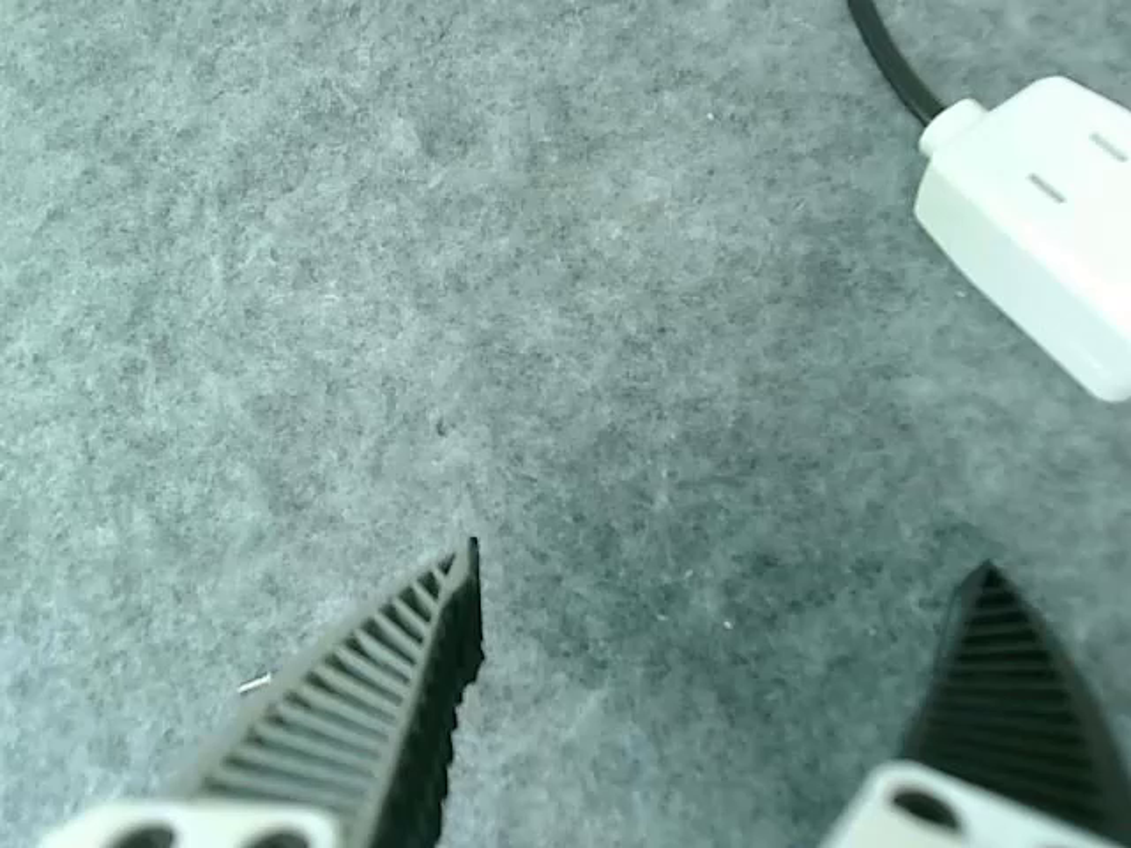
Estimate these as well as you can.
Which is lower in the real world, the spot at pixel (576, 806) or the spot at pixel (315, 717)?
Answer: The spot at pixel (576, 806) is lower.
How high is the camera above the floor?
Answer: It's 0.148 meters up.
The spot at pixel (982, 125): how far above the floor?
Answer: Its height is 0.016 meters.
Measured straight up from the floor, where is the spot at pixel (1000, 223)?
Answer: It's 0.018 meters up.
